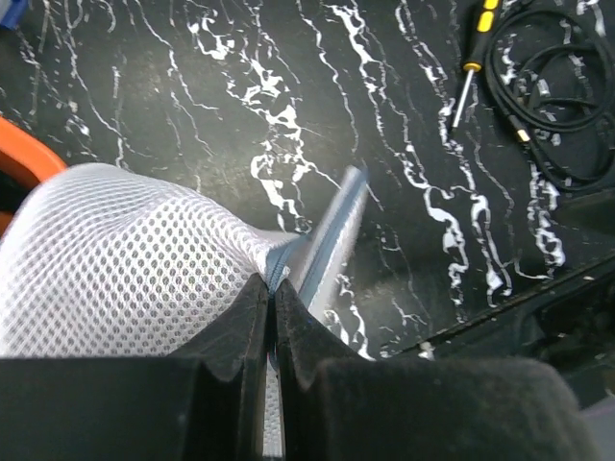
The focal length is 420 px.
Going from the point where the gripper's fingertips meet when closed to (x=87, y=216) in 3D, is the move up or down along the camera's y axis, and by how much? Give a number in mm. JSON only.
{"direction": "up", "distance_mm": 25}

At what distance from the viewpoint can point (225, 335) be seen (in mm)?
89

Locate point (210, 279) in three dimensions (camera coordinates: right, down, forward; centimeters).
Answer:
(-3.6, 1.8, 15.3)

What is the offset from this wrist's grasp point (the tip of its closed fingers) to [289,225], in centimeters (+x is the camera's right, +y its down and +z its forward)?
(-0.3, -2.4, 22.4)

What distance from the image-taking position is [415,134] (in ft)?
1.348

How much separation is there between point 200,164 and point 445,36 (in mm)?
278

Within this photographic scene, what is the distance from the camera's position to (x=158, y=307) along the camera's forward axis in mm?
155

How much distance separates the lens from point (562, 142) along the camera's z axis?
0.455 metres

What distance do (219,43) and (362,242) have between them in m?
0.221

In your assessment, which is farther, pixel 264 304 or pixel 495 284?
pixel 495 284

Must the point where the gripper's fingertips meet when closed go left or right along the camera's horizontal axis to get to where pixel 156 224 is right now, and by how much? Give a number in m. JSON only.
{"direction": "left", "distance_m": 0.046}

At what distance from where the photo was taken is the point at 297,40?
385 mm

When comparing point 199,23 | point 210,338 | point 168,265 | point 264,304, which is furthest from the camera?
point 199,23

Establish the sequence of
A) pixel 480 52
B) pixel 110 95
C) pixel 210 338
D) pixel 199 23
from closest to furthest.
pixel 210 338 < pixel 110 95 < pixel 199 23 < pixel 480 52

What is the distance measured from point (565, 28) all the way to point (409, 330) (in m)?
0.367

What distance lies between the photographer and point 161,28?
13.91 inches

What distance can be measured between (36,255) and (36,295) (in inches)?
0.62

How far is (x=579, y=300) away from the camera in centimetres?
44.0

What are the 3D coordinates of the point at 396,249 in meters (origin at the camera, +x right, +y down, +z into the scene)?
(0.083, 0.018, 0.399)

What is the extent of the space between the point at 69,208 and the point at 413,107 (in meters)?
0.337

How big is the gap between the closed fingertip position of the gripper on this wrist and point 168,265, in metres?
0.041

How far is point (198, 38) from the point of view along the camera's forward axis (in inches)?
14.21

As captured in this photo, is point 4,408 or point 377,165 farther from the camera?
point 377,165

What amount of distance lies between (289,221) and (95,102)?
193mm

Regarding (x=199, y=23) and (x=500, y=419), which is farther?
(x=199, y=23)

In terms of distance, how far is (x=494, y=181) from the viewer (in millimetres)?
431

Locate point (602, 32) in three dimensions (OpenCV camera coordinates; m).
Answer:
(0.324, -0.218, 0.478)
